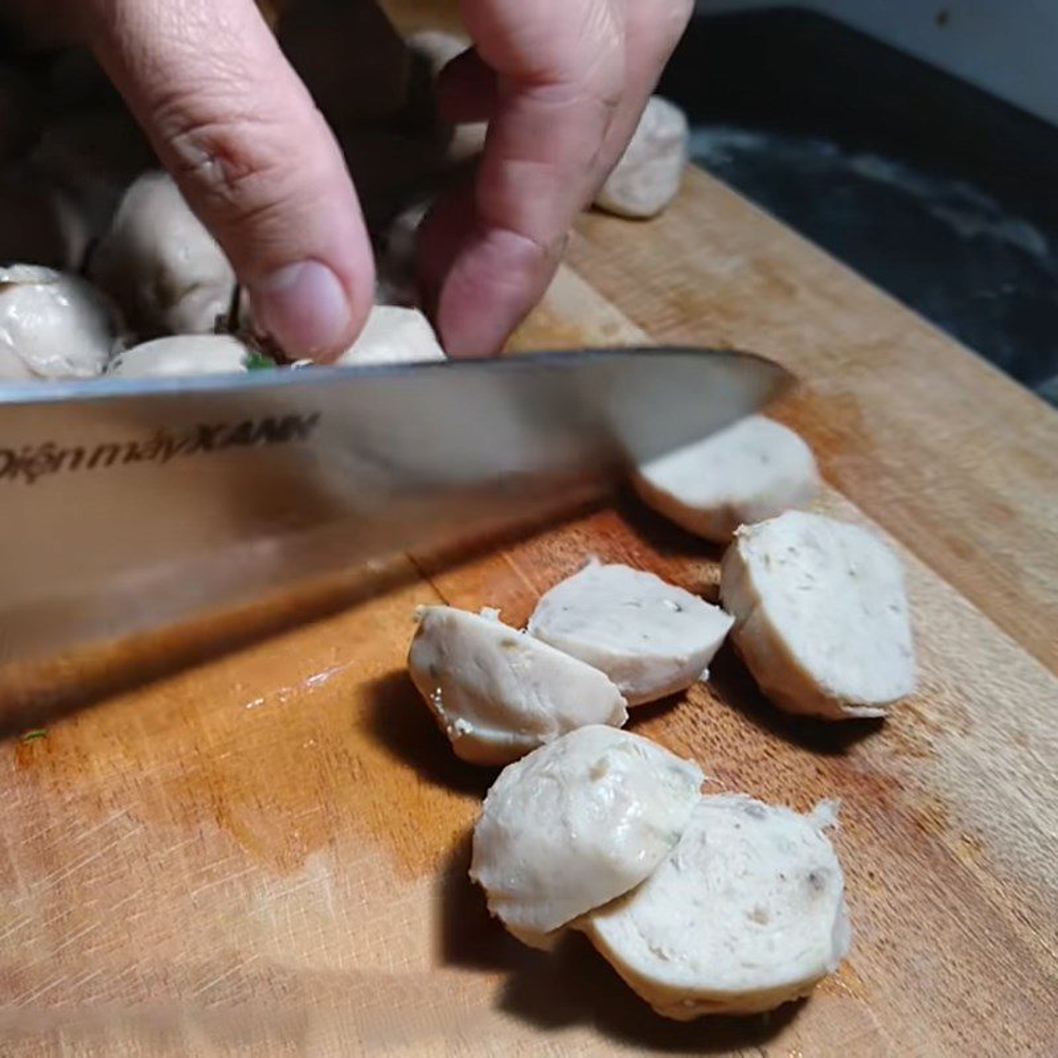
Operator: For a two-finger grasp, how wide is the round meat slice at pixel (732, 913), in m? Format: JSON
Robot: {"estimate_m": 0.031}
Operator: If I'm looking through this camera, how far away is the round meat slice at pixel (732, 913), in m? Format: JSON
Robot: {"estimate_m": 0.260}
